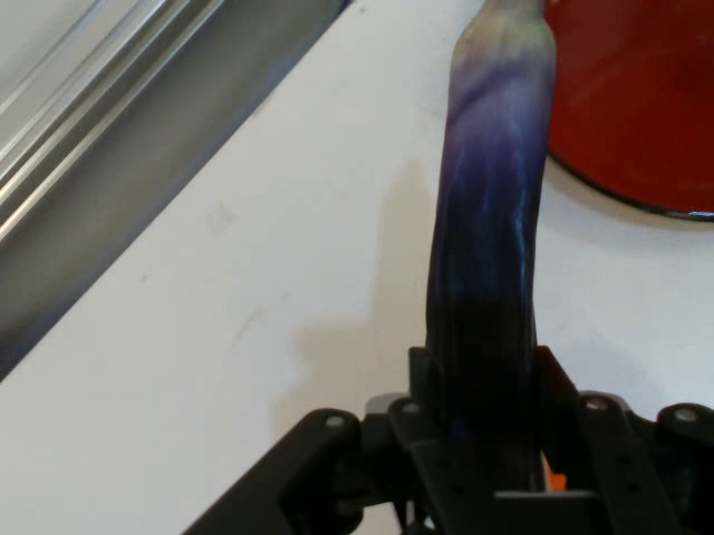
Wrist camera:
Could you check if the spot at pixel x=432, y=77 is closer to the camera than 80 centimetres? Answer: yes
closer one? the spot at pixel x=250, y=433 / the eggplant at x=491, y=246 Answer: the eggplant at x=491, y=246
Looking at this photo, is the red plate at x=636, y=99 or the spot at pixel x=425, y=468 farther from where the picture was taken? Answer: the red plate at x=636, y=99
